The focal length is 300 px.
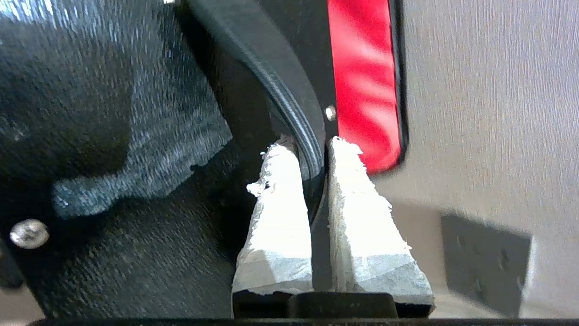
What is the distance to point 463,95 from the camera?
0.27 metres

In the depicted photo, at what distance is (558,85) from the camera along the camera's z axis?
0.23m

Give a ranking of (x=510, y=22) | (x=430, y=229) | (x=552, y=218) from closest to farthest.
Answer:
(x=510, y=22)
(x=552, y=218)
(x=430, y=229)

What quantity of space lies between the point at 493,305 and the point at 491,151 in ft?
0.86

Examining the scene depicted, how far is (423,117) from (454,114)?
0.03 metres

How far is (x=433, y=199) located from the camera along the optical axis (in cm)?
37.1

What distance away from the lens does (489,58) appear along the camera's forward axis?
243mm

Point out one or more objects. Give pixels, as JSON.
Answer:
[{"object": "curved black handle", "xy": [287, 103]}]

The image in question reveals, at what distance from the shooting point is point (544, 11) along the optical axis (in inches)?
8.10

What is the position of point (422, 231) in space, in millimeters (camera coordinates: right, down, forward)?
(183, 94, 417)

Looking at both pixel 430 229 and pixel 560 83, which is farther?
pixel 430 229

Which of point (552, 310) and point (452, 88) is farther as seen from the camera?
point (552, 310)

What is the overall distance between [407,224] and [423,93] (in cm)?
20.6

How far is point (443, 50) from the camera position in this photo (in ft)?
0.85

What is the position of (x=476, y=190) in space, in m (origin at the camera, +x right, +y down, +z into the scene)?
(0.201, 0.030, 0.325)

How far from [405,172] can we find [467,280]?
191 mm

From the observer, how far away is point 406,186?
385 mm

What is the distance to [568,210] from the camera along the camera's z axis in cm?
27.7
